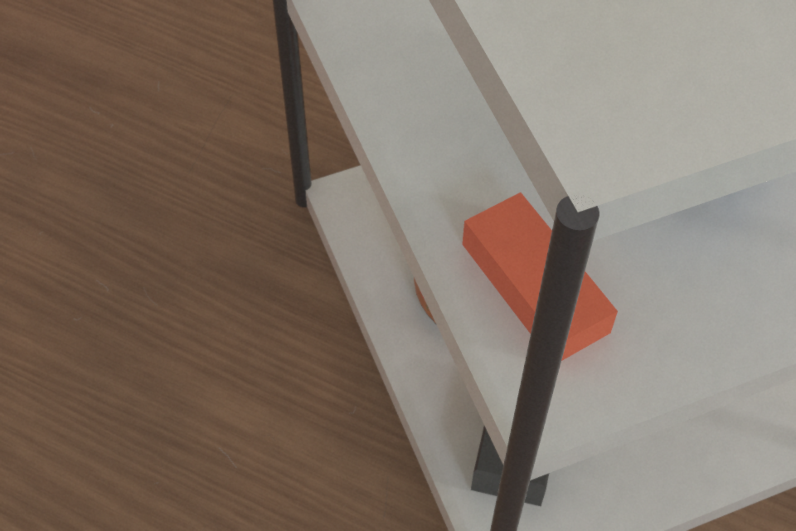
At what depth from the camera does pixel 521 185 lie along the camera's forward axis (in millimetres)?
439

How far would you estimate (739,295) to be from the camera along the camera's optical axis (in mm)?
415

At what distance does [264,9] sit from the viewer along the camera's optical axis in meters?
0.699

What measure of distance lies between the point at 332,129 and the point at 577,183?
400mm

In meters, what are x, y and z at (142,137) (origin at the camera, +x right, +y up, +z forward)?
(-0.138, 0.069, 0.648)

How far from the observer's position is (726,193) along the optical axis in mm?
279

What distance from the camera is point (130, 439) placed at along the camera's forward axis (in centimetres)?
55.5

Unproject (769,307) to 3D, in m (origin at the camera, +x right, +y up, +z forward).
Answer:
(0.127, -0.014, 0.412)

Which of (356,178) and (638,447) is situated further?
(356,178)

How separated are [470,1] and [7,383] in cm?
36.4

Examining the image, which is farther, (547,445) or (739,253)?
(739,253)

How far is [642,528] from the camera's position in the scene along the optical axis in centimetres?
51.8

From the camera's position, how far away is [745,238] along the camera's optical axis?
1.401 ft

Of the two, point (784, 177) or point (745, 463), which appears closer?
point (784, 177)

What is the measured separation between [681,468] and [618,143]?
0.980 ft

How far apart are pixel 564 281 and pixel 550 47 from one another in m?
0.056

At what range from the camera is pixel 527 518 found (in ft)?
1.707
